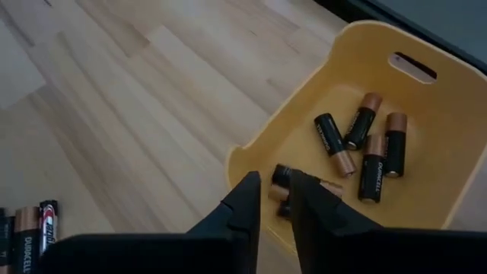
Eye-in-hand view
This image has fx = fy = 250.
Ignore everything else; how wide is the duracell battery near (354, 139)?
0.5 inches

